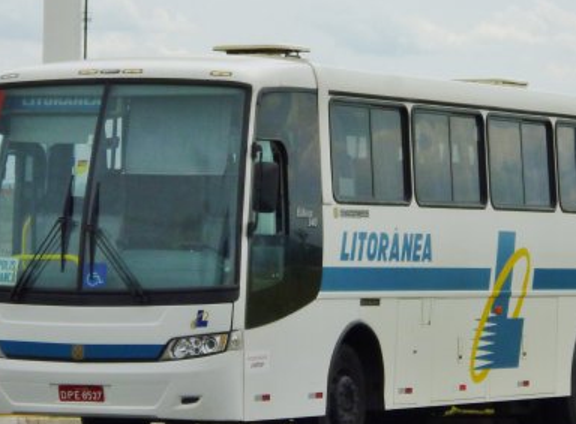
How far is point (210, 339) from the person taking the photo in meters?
18.7

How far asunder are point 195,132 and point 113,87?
33.1 inches

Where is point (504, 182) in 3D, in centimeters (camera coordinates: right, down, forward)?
(212, -29, 2317)

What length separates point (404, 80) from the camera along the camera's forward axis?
2171 cm

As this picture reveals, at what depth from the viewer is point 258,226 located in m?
19.1

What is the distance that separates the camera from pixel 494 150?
2305 cm

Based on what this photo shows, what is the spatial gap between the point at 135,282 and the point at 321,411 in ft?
6.86

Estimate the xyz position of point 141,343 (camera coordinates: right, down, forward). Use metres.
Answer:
(-1.15, 1.04, 18.64)

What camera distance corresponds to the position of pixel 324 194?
19981 mm

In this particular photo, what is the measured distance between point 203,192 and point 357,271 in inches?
84.3

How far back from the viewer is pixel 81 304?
18.8m

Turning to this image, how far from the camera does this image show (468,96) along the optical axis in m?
22.8

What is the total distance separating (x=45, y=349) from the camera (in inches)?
743

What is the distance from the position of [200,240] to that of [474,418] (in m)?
7.39

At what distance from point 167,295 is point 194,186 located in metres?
0.93

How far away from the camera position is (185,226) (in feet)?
61.6

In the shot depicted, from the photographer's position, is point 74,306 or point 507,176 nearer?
point 74,306

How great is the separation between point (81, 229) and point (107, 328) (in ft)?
2.70

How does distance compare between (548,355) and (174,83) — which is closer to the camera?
(174,83)

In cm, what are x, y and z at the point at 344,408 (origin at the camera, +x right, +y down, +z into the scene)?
(48, 168, 2026)

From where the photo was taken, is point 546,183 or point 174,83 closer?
point 174,83
